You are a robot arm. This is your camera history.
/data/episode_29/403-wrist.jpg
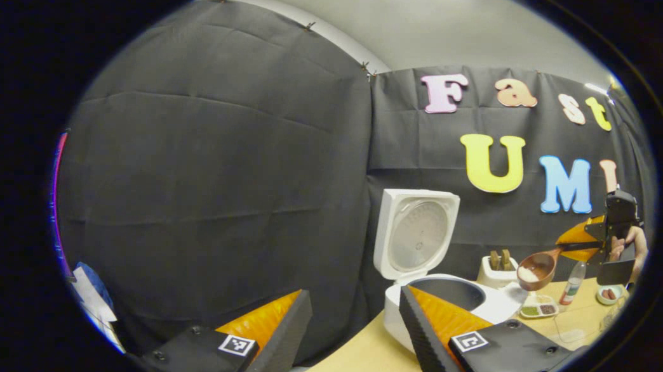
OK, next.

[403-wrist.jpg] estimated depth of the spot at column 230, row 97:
57 centimeters
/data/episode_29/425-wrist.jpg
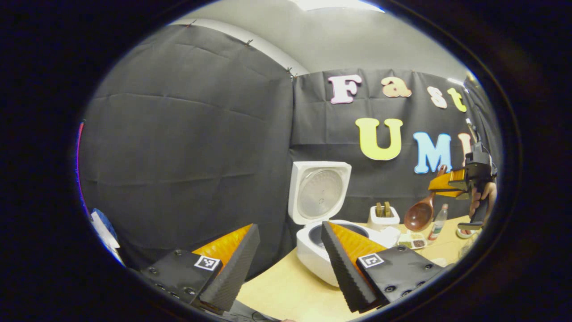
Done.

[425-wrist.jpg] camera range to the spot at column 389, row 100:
82 centimeters
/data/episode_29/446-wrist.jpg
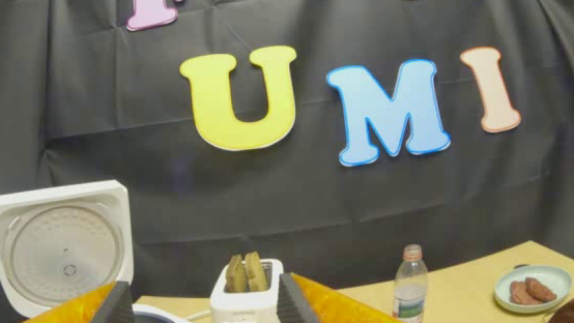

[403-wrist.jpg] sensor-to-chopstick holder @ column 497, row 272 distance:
41 centimeters
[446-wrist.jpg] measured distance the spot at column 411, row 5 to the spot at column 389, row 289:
104 centimeters
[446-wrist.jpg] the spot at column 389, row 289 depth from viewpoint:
81 centimeters
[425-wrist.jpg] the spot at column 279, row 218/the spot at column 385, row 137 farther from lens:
The spot at column 279, row 218
